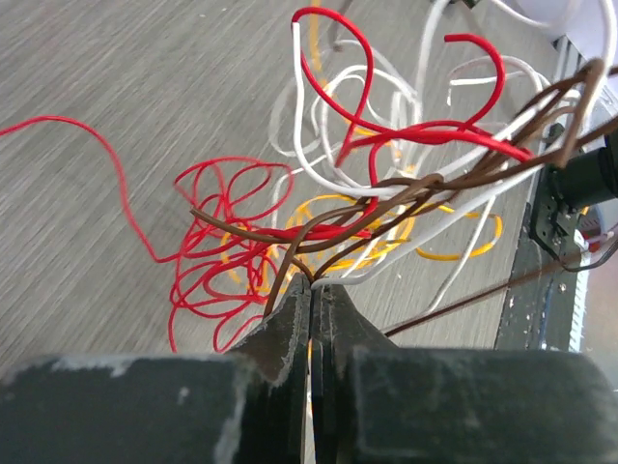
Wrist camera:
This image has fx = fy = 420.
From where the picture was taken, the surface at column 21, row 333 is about 8.7 inches away.
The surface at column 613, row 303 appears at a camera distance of 20.6 inches.
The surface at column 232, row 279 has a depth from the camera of 11.1 inches.
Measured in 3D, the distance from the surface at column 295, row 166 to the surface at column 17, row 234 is 7.4 inches.
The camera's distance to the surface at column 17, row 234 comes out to 9.1 inches.
